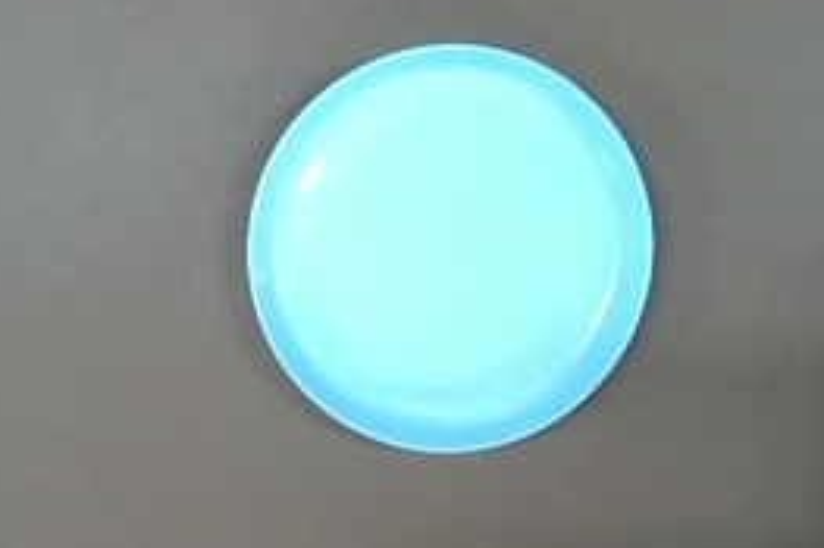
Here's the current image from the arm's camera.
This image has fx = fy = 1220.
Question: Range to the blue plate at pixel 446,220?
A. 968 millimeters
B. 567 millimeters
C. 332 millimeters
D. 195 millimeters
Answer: B.

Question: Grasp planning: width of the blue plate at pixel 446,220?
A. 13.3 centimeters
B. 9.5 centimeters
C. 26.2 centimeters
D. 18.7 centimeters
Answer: D.

